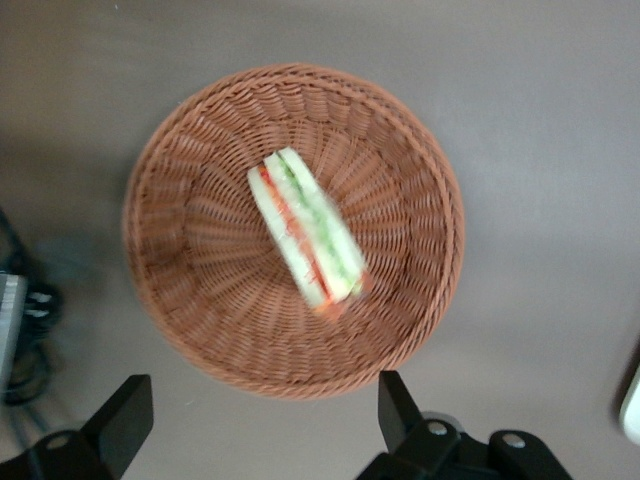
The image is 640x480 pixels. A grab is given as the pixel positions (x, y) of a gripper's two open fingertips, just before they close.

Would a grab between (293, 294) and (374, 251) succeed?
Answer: Yes

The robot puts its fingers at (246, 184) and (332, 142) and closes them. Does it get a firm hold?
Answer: No

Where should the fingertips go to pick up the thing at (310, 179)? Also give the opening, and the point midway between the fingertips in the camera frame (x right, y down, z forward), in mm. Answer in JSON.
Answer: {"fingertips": [[281, 283], [366, 229]], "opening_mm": 74, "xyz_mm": [0, 8, 282]}

